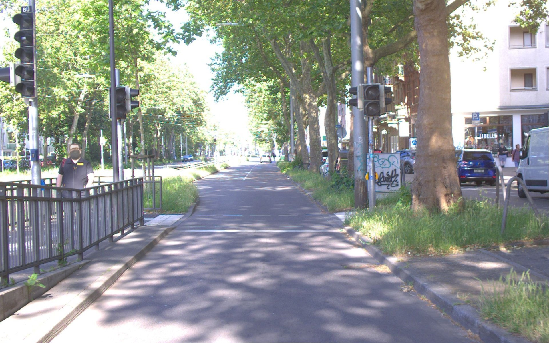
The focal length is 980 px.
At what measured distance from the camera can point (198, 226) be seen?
21.8 m

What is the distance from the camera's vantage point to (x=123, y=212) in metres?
16.8

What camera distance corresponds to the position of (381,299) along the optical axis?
10.8 meters

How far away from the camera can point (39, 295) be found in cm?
959

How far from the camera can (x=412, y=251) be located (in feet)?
45.2

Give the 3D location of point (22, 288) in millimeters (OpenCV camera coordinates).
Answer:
(-2406, 1153, 9427)

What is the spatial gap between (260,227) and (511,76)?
49.4 meters

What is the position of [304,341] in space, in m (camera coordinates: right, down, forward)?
(0.26, 1.45, 8.26)

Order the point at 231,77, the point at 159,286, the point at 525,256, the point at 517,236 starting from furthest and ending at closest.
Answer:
1. the point at 231,77
2. the point at 517,236
3. the point at 525,256
4. the point at 159,286

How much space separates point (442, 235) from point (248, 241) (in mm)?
5030

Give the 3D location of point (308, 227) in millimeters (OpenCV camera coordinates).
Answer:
(788, 1294, 21458)

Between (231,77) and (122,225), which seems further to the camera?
(231,77)

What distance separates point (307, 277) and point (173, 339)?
15.1 feet

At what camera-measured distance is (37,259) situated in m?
10.4

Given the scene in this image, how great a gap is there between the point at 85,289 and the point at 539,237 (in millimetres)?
7140

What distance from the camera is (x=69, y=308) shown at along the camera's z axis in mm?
9407

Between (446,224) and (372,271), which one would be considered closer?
(372,271)

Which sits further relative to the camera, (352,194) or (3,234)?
(352,194)

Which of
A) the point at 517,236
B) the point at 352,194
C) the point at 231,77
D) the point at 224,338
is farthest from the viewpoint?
the point at 231,77

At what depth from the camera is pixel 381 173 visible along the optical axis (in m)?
23.0

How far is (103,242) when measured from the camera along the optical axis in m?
14.7

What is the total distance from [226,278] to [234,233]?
7.37 metres

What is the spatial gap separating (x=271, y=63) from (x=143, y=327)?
68.2 metres
